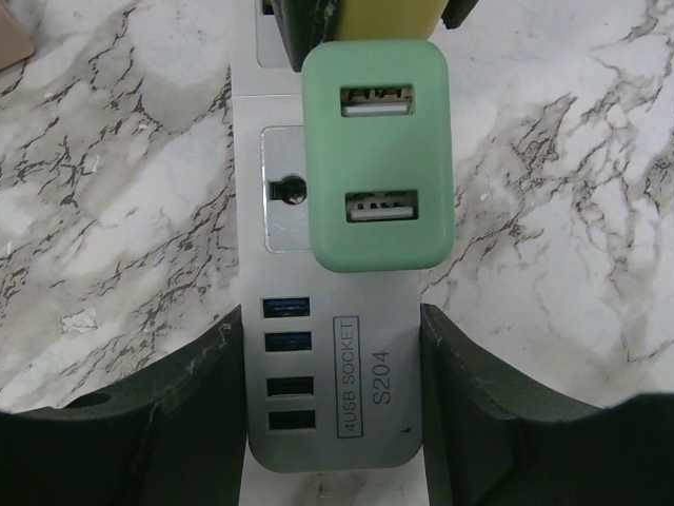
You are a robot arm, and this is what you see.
A scanner reads this picture one horizontal line at a time, beginning with the top line. Which of the green USB adapter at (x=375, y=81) or the power strip does it reach first?
A) the power strip
B) the green USB adapter
B
If pixel size alone were used to judge real size, would that method overestimate or underestimate the power strip relative to the green USB adapter?
A) overestimate
B) underestimate
B
Towing the green USB adapter and the power strip away from the lens together, is the green USB adapter the trailing one?
A) no
B) yes
B
